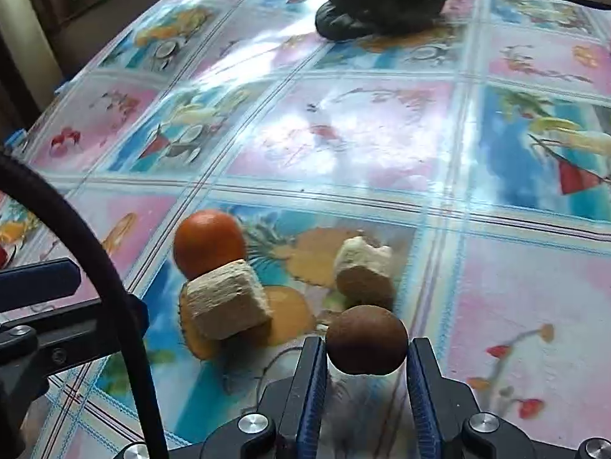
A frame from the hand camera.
Edge to edge, how wide is the brown round fruit at (365, 340)?
A) 0.038 m
B) 0.026 m
B) 0.026 m
What depth would a depth sensor at the camera report for the brown round fruit at (365, 340)?
A) 1.092 m
B) 0.114 m
C) 0.514 m
D) 0.242 m
B) 0.114 m
